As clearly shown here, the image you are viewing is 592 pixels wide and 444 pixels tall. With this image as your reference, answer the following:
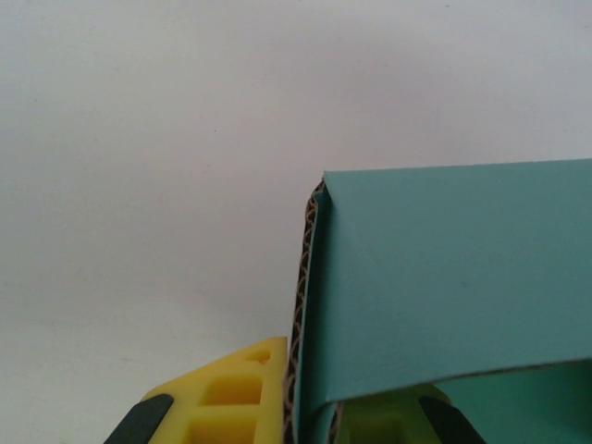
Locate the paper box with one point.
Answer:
[453, 268]

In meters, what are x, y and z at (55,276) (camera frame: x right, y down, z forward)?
(-0.102, 0.023, 0.154)

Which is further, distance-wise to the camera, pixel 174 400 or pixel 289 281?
pixel 289 281

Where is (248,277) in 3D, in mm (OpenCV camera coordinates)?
(-21, 27, 174)

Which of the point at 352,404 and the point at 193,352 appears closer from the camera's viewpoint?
the point at 352,404

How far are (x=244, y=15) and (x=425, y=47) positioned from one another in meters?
0.12

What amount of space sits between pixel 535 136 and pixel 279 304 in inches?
8.34

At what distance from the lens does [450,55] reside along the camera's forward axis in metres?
0.25

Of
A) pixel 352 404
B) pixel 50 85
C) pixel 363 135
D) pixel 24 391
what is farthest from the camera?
pixel 363 135

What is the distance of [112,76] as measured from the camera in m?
0.18

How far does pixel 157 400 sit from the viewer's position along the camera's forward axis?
0.206ft

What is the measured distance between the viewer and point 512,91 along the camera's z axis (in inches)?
9.96

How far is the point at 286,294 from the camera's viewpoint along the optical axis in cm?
17.7

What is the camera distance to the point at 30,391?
14.2cm

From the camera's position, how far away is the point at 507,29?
26.8 cm

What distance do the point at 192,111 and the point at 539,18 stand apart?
281mm

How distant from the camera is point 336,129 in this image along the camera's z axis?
0.683 feet

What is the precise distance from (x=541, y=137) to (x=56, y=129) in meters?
0.29
